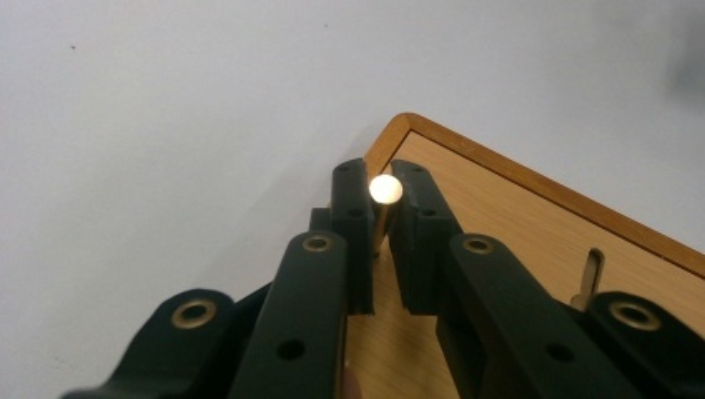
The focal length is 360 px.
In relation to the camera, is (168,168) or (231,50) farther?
(231,50)

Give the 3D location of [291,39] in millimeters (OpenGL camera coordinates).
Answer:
(-33, 86, -193)

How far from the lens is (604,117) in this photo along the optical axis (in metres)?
0.185

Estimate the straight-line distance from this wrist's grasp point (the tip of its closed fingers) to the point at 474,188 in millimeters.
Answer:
43

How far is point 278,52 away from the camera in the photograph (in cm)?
18.7

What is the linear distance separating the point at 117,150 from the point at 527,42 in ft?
0.730

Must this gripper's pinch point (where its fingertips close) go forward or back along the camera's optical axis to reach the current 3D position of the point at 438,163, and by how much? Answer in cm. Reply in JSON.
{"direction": "forward", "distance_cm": 2.3}

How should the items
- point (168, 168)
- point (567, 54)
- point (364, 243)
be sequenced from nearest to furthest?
point (364, 243) → point (168, 168) → point (567, 54)

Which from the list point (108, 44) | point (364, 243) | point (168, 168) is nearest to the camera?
point (364, 243)

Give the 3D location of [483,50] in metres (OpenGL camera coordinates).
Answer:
(0.074, 0.084, -0.203)

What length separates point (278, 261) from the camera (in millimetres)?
133

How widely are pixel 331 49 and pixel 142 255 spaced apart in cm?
13.5

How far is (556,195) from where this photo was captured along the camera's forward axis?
13.1 centimetres

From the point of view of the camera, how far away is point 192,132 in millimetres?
157

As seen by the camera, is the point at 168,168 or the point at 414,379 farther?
the point at 168,168

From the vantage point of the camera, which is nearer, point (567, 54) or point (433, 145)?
point (433, 145)

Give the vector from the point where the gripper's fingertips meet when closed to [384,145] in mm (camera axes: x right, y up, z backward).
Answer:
(7, 15, -20)

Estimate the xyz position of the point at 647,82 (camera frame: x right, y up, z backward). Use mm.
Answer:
(167, 66, -202)

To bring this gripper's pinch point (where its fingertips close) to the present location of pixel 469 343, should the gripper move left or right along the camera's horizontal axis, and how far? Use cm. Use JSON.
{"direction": "right", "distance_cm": 1.8}

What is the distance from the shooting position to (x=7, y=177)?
0.139 metres

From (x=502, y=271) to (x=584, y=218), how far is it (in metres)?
0.083

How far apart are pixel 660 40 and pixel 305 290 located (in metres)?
0.280

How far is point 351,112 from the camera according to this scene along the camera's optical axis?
0.171 meters

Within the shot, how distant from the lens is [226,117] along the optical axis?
163 millimetres

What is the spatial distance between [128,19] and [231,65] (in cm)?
6.7

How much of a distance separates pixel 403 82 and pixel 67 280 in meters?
0.164

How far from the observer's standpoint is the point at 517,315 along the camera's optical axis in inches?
2.23
